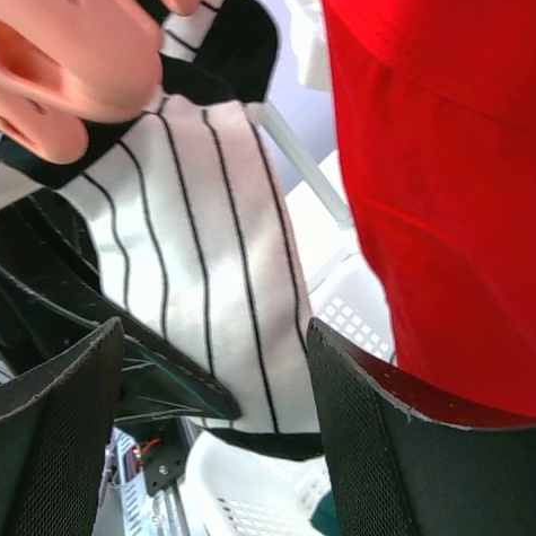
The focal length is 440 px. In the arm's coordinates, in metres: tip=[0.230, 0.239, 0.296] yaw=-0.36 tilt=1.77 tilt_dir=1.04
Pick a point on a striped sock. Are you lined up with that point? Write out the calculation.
Striped sock: pixel (200, 243)
Where the gripper would land if it went straight down: (214, 327)
Gap right in the picture ≈ 0.014 m (as if seen from straight overhead; perspective puts the point's pixel left of the landing spot)
Gap up in the picture ≈ 0.009 m
Picture right, in the arm's axes = (cos(yaw), sin(yaw)) = (cos(-0.36), sin(-0.36)) = (0.936, -0.352)
Picture up, in the arm's axes = (-sin(yaw), cos(yaw)) = (0.352, 0.936)
Move = gap right × picture right + gap up × picture up = 0.014 × (0.936, -0.352) + 0.009 × (0.352, 0.936) = (0.016, 0.003) m
Target = tip + move = (0.230, 0.239) + (0.016, 0.003) = (0.246, 0.242) m
Distance to move = √(0.016² + 0.003²) = 0.016 m
Lined up (within 0.02 m)? 0.016 < 0.02, so yes
